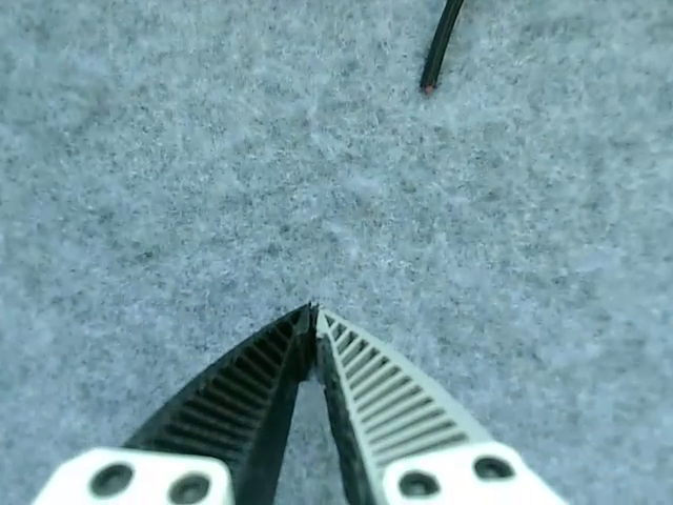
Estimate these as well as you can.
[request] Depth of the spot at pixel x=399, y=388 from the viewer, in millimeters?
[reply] The depth is 94 mm.
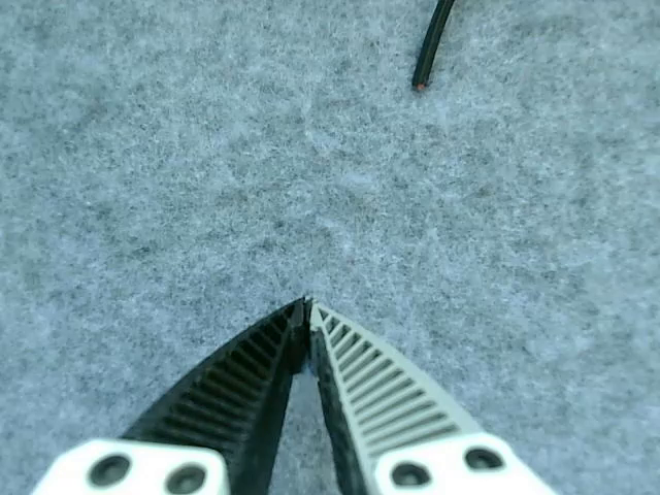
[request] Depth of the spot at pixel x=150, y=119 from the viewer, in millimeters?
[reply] The depth is 143 mm.
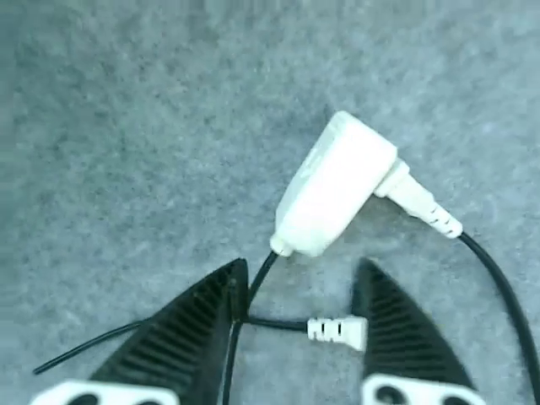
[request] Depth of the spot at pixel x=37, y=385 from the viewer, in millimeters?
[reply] The depth is 206 mm.
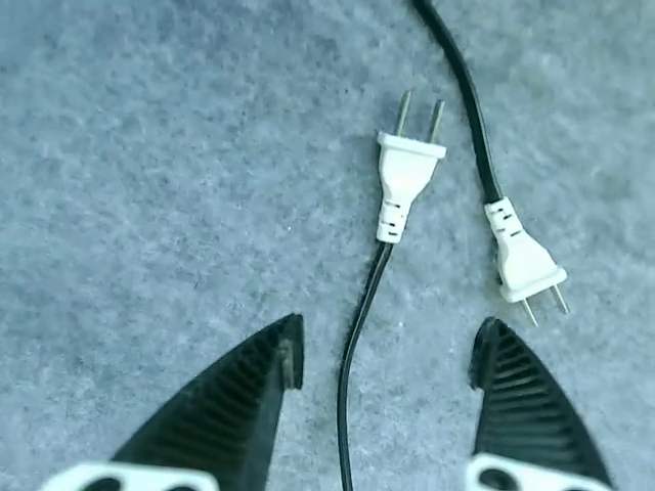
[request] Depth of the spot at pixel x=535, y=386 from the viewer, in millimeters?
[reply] The depth is 97 mm.
